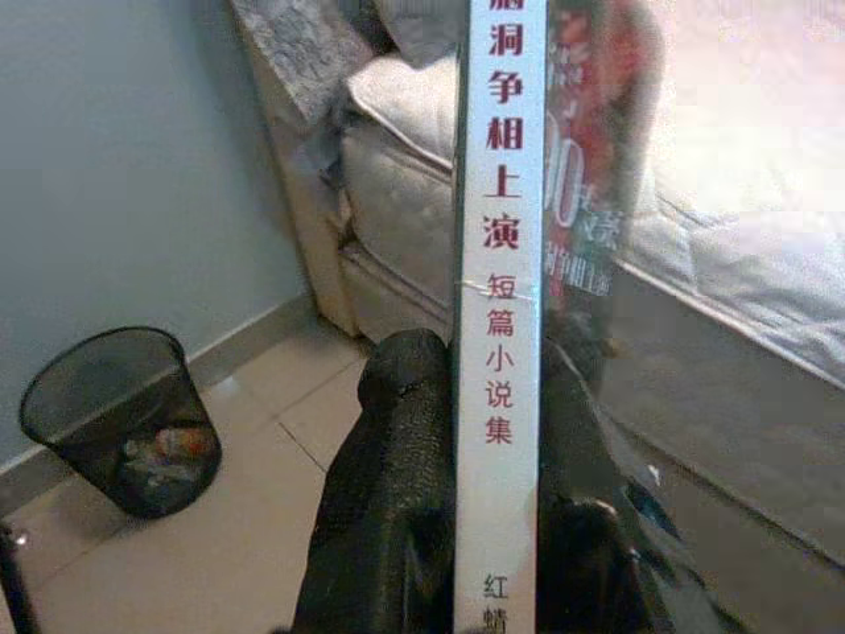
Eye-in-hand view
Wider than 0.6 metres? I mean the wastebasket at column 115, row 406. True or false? False.
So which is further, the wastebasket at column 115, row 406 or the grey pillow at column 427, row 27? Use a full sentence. Of the wastebasket at column 115, row 406 and the grey pillow at column 427, row 27, the one sitting further away is the wastebasket.
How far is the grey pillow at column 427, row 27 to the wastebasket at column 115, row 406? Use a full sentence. The grey pillow at column 427, row 27 and the wastebasket at column 115, row 406 are 0.871 metres apart.
